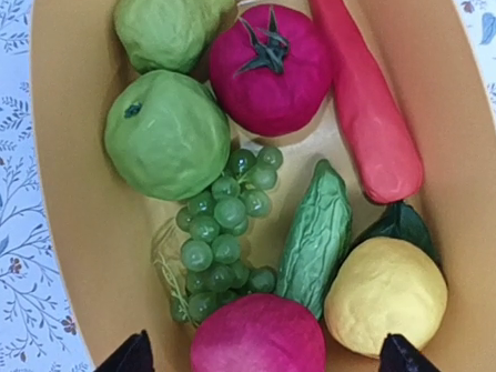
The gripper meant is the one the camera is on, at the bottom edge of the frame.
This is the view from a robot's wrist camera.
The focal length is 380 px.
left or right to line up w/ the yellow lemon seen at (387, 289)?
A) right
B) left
A
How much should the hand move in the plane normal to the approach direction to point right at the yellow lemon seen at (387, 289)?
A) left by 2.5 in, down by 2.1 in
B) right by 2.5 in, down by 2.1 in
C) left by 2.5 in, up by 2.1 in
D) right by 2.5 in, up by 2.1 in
B
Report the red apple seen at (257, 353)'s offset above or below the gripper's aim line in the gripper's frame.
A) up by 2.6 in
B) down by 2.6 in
B
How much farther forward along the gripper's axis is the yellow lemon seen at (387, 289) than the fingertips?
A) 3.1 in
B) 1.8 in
A
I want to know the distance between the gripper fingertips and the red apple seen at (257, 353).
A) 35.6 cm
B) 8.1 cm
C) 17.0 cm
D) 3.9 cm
B
